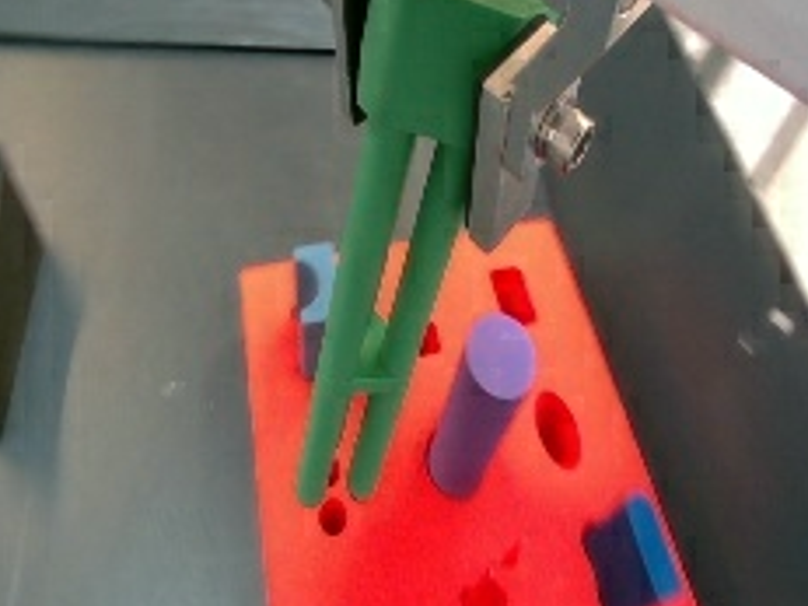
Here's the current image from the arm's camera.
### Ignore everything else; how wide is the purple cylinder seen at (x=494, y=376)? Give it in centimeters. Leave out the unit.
3.1

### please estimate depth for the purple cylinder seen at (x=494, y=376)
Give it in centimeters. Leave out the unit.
23.7

